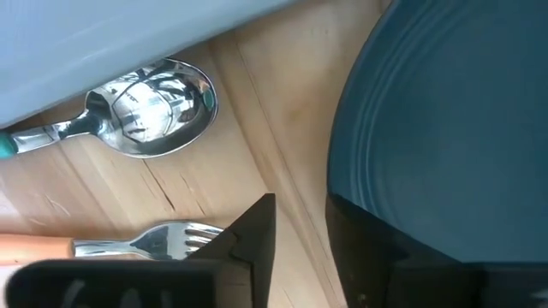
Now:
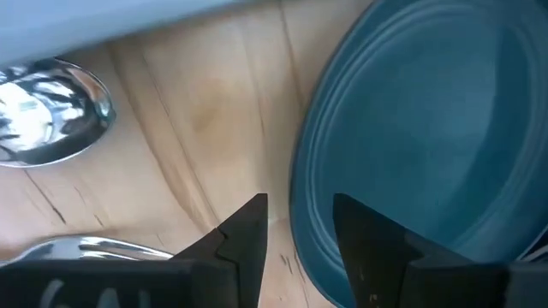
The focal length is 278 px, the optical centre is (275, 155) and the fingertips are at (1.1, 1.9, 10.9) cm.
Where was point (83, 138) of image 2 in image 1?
[192, 129]
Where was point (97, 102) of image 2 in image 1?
[204, 93]
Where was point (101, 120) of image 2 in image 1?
[208, 109]
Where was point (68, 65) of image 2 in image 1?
[179, 63]
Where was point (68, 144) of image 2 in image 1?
[180, 135]
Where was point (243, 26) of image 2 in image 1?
[335, 13]
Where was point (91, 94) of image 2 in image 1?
[199, 87]
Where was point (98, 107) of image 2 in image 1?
[205, 98]
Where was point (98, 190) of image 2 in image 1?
[201, 180]
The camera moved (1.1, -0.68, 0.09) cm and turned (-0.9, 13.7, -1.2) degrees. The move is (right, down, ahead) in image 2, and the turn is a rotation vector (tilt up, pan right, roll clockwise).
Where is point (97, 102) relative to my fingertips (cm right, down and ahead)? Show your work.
Same point in image 1: (204, 93)
Lens distortion: small
Without the rotation = (204, 93) rotated by (0.9, -13.7, 1.2) degrees = (128, 80)
Disparity in x = 128 − 97 = 31 px
Pixels from centre = 128 − 275 = -147 px
Depth = (focal length × move right − pixels from centre × move ahead) / disparity = (278 × 1.1 − (-147) × 0.09) / 31 = (305.8 − (-13.23)) / 31 = 319.03 / 31 = 10.3 cm
Right of the camera = (x − centre x) × depth / focal length = (97 − 275) × 10.3 / 278 = -6.6 cm
Down from the camera = (y − centre y) × depth / focal length = (102 − 155) × 10.3 / 278 = -2.0 cm
Offset = (right, down, depth) − fingertips = (-6.6, -2.0, 10.3) − (1.1, 1.9, 10.9) = (-7.7, -3.9, -0.6) cm
Between the fingers? no
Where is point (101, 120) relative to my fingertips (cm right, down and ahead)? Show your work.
Same point in image 1: (208, 109)
Lens distortion: small
Without the rotation = (208, 109) rotated by (0.9, -13.7, 1.2) degrees = (133, 98)
Disparity in x = 133 − 101 = 32 px
Pixels from centre = 133 − 275 = -142 px
Depth = (focal length × move right − pixels from centre × move ahead) / disparity = (278 × 1.1 − (-142) × 0.09) / 32 = (305.8 − (-12.78)) / 32 = 318.58 / 32 = 10.0 cm
Right of the camera = (x − centre x) × depth / focal length = (101 − 275) × 10.0 / 278 = -6.3 cm
Down from the camera = (y − centre y) × depth / focal length = (120 − 155) × 10.0 / 278 = -1.3 cm
Offset = (right, down, depth) − fingertips = (-6.3, -1.3, 10.0) − (1.1, 1.9, 10.9) = (-7.4, -3.2, -0.9) cm
Between the fingers? no
